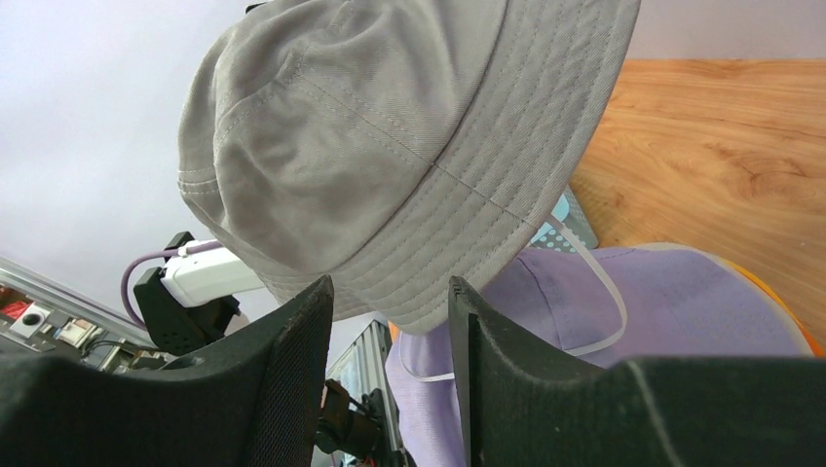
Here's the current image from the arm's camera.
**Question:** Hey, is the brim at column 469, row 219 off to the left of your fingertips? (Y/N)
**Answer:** N

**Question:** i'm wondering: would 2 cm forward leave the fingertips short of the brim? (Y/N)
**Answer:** Y

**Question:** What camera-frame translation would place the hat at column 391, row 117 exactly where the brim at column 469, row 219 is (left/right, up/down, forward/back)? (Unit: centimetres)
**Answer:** right 3.1 cm, down 4.0 cm and forward 0.3 cm

